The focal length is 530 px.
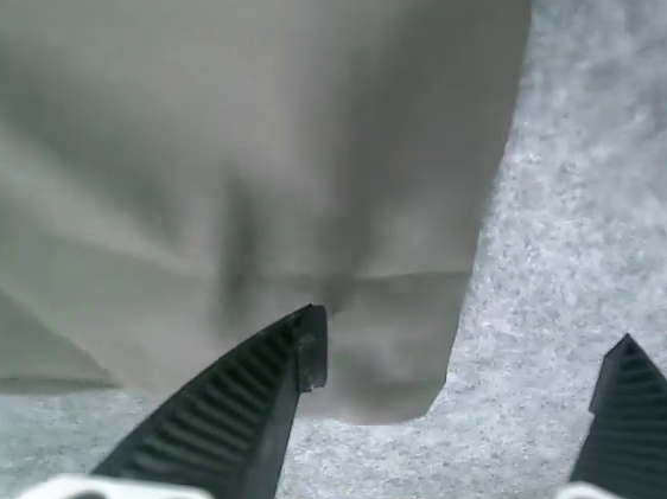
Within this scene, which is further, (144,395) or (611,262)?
(144,395)

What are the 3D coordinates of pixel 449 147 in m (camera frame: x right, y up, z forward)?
(0.029, 0.026, 0.133)

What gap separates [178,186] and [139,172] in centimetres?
1.0

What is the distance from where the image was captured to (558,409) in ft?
0.66

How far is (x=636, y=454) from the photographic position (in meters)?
0.08

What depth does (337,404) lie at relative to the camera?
200 mm

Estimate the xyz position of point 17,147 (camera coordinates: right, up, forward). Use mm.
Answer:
(-80, 26, 140)

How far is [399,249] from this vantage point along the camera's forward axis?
15.0 centimetres

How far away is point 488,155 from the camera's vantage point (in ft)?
0.46

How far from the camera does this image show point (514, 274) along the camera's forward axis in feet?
0.54

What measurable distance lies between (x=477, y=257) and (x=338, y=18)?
8.0cm

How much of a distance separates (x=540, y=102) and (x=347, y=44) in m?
0.05

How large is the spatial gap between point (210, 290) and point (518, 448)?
0.472ft

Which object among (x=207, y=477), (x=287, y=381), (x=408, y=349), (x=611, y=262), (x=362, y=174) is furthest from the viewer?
(x=408, y=349)

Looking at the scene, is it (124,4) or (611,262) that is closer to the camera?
(124,4)

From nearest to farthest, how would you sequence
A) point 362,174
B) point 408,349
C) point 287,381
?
1. point 287,381
2. point 362,174
3. point 408,349

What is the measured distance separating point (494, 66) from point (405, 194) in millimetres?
38

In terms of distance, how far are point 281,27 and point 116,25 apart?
0.121 feet

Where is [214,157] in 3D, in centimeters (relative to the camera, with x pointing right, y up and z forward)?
(-3.1, 2.4, 14.1)

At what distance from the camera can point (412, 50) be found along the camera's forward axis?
11.8 cm

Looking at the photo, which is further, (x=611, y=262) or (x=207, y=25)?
(x=611, y=262)

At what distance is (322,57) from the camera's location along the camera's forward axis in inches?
4.96

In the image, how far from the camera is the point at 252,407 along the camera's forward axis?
0.324ft
